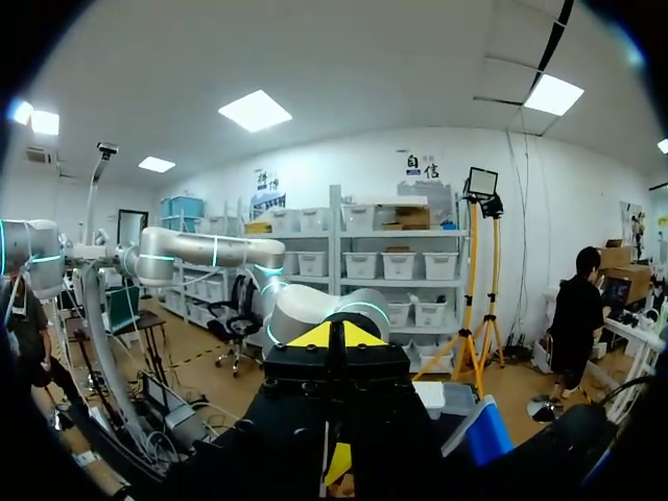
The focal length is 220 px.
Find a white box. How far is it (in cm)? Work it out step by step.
Position in the image: (360, 263)
Opposite edges: (347, 265), (376, 265)
Size in the image = 376 − 347 = 29 px
Physical size ≈ 25.1 cm
Distance from the camera = focal length × physical size / size in the image = 220 × 25.1 / 29 = 190.4 cm
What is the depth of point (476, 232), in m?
1.46
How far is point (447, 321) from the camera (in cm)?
175.8
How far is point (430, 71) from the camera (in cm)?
125.8
